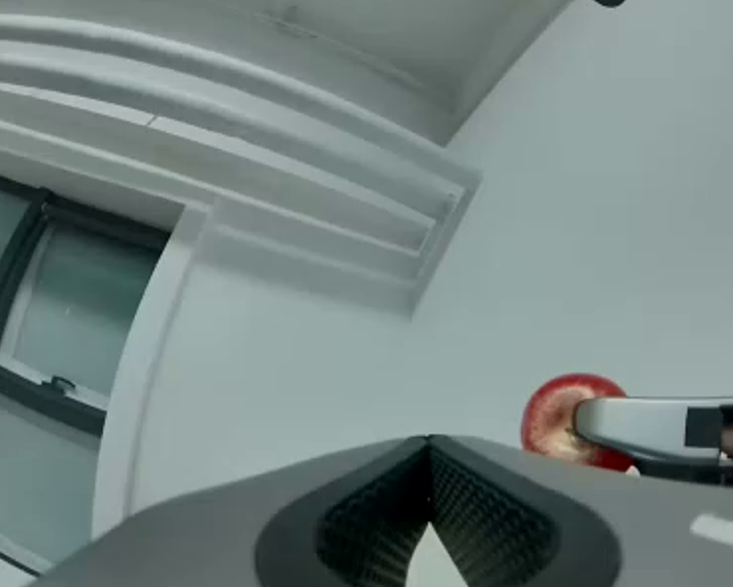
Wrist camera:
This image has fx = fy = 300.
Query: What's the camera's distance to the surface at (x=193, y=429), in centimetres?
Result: 92.1 centimetres
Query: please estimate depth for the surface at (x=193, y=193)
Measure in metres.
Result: 1.162 metres
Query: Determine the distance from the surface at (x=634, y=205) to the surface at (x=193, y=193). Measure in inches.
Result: 58.4 inches
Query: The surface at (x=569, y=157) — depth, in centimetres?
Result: 70.5 centimetres
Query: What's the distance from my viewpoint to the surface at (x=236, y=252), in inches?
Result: 46.7 inches
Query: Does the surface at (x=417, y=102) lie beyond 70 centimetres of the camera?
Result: yes
